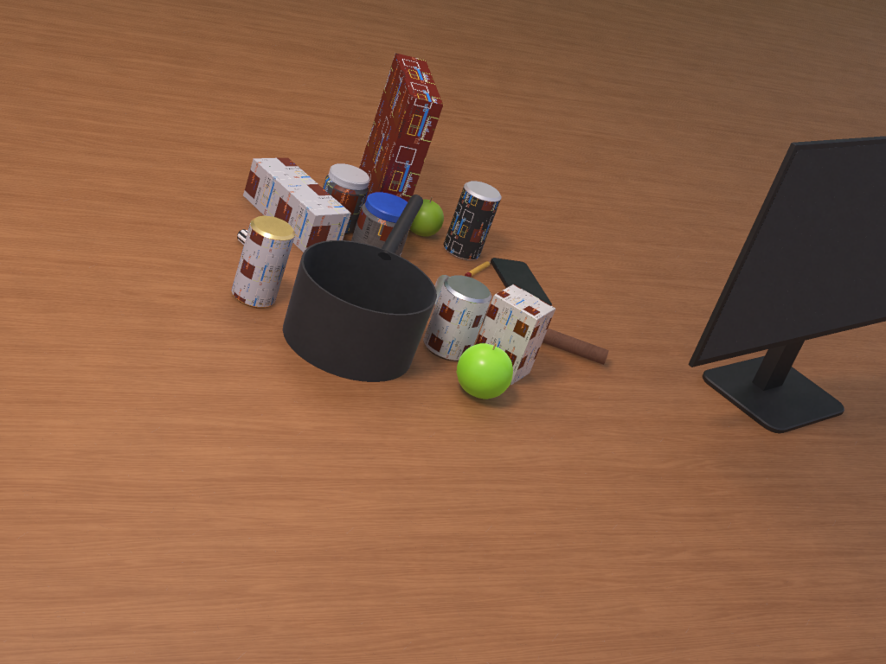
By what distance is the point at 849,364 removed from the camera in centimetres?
264.1

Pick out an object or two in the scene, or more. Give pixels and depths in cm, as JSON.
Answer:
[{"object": "box", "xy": [295, 201], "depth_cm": 235.2}]

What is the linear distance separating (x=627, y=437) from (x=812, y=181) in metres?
0.453

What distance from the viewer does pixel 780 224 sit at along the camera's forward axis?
2.108 meters

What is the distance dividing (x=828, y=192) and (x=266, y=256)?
0.818 meters

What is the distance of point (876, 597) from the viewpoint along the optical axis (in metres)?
2.013

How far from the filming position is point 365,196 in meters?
2.432

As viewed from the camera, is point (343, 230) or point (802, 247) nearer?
point (802, 247)

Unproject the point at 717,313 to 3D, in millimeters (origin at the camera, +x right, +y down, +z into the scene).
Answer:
(397, -27, 2138)

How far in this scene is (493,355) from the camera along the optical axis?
2102 mm

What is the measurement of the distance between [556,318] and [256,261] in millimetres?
559

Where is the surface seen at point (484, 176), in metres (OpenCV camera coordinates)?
(0.079, -0.300, 2.856)

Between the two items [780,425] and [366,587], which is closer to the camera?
[366,587]

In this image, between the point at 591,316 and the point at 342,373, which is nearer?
the point at 342,373

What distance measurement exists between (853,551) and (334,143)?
4.026 feet

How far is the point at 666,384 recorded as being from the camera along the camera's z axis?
7.729 ft

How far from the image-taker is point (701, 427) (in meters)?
2.269

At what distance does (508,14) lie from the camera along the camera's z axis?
151.78 inches
